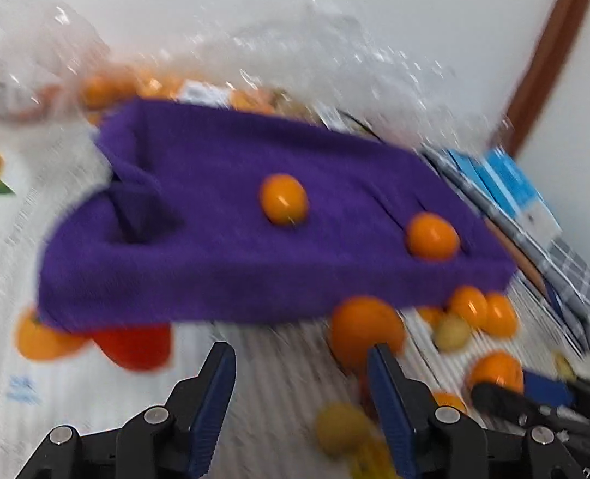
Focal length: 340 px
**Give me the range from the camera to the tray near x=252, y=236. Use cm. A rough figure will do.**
roughly 21 cm

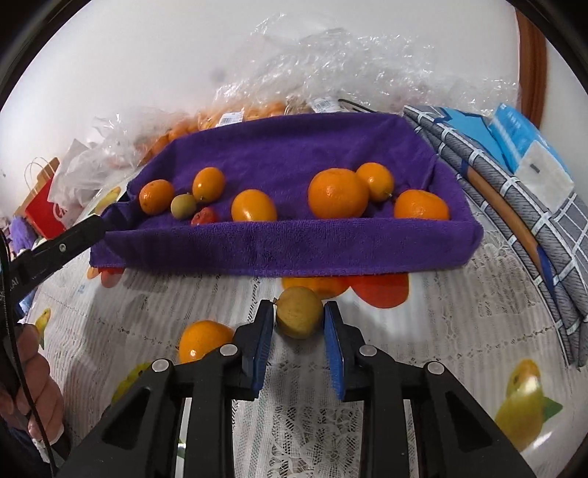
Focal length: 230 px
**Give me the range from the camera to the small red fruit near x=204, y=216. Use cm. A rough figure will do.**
roughly 16 cm

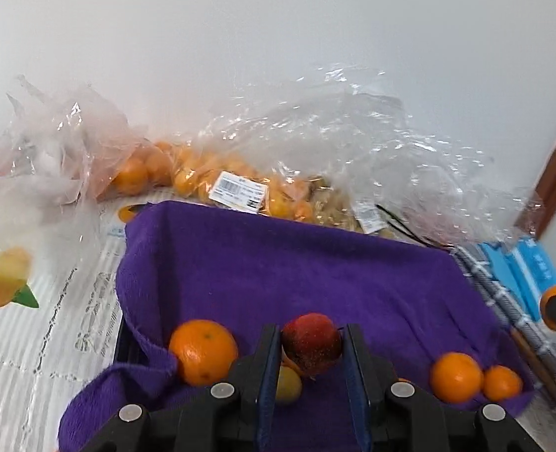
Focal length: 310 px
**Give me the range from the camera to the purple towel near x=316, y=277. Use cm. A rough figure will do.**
roughly 28 cm

